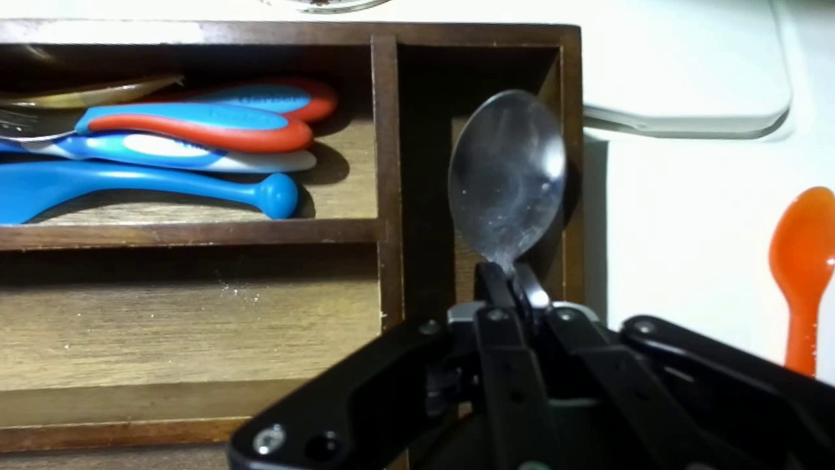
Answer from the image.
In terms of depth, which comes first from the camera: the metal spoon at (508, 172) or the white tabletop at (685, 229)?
The metal spoon
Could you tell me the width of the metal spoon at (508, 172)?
5.1 cm
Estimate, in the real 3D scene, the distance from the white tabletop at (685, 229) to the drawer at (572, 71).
11.1 cm
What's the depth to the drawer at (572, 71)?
17.7 cm
